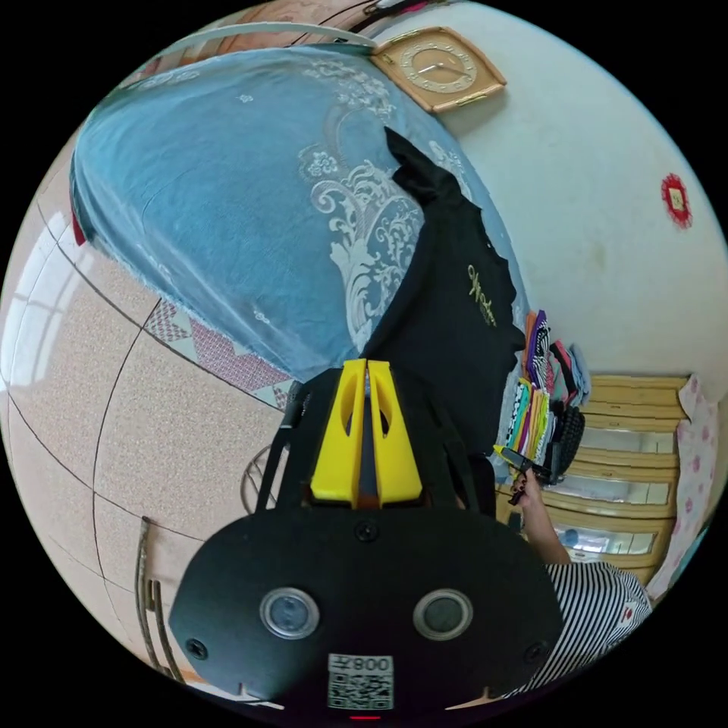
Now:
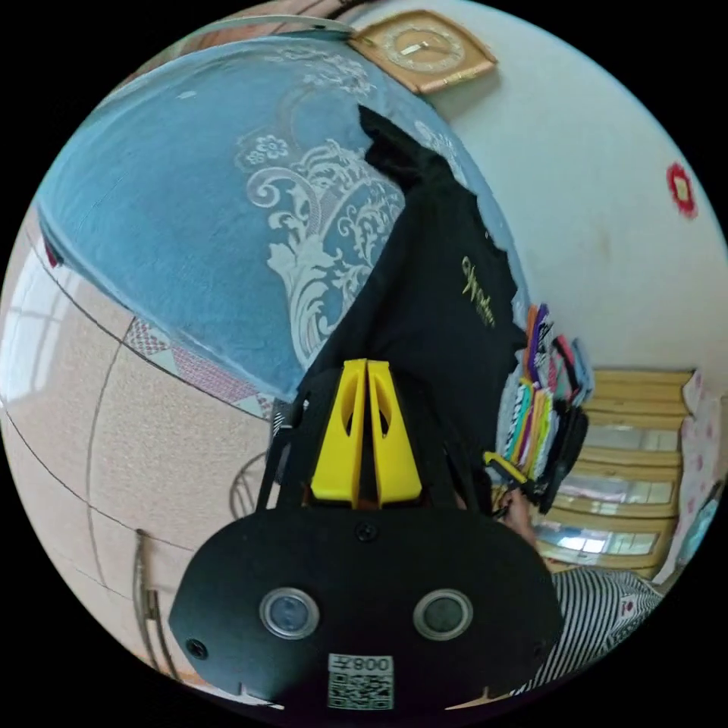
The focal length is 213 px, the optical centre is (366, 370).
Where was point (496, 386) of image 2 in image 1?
[497, 384]
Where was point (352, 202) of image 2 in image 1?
[385, 215]
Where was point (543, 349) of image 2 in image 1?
[541, 352]
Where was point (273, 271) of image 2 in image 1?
[334, 263]
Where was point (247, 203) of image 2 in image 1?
[312, 208]
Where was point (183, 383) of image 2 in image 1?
[202, 371]
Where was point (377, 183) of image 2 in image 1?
[402, 199]
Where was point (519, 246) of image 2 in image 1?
[518, 256]
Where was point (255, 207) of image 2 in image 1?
[319, 212]
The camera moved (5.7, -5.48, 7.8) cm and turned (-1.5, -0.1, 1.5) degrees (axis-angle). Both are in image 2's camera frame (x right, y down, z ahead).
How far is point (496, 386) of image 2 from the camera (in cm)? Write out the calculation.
Same point in image 1: (497, 384)
Lens distortion: too large to triangulate
Depth by eye ≈ 80.0 cm
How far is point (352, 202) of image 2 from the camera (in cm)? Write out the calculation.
Same point in image 1: (385, 215)
Lens distortion: too large to triangulate
Depth by eye ≈ 29.8 cm
